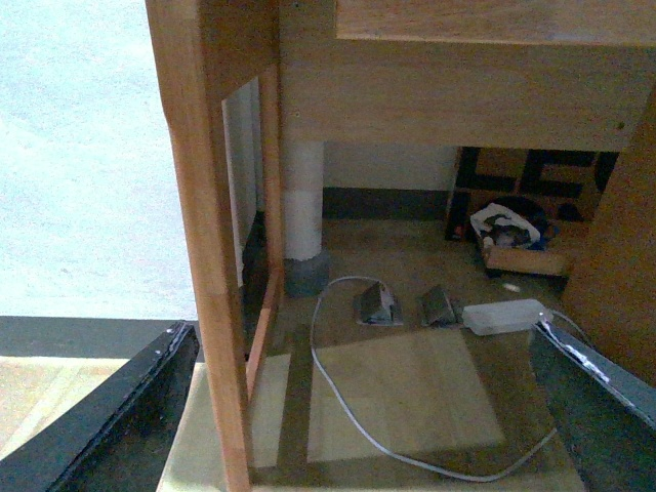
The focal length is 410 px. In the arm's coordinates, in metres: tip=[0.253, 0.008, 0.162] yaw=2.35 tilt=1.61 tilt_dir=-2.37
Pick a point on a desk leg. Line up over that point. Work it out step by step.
Desk leg: pixel (206, 236)
Spot straight below the gripper: below the image
Offset right in the image: about -0.109 m
Offset up in the image: about 0.237 m
Image right, in the arm's axes = (cos(yaw), sin(yaw)) = (cos(2.35), sin(2.35)) = (-0.703, 0.711)
Image up, in the arm's axes = (-sin(yaw), cos(yaw)) = (-0.711, -0.703)
Move = offset right * image right + offset up * image up = -0.109 * (-0.703, 0.711) + 0.237 * (-0.711, -0.703) = (-0.092, -0.244) m
Target = tip + move = (0.253, 0.008) + (-0.092, -0.244) = (0.161, -0.236) m
Length of the move = sqrt((-0.092)^2 + (-0.244)^2) = 0.261 m
Already lined up (within 0.02 m)? 0.261 >= 0.02, so no
